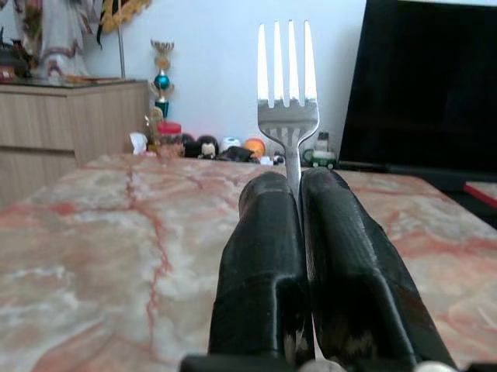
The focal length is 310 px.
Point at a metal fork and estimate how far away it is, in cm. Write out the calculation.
Pixel: (289, 124)
Opposite edges: (258, 117), (318, 117)
Span in pixels = 318 - 258 = 60 px
Real span ≈ 2.3 cm
Distance = focal length × real span / span in pixels = 310 × 2.3 / 60 = 11.9 cm
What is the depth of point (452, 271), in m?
0.443
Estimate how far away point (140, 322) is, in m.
0.316
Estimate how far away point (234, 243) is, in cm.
7.3
